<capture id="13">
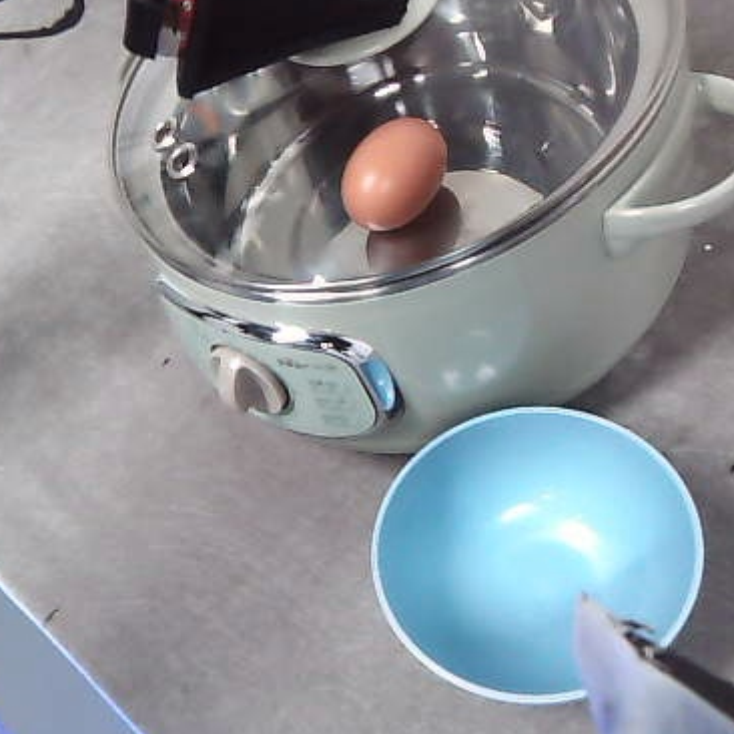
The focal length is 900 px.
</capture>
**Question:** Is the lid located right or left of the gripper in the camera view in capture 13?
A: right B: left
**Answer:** A

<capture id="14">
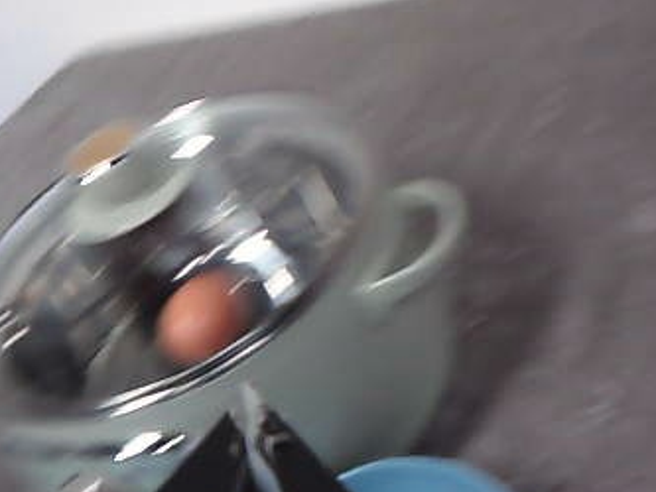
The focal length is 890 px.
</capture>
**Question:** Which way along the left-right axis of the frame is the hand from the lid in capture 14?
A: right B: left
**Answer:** A

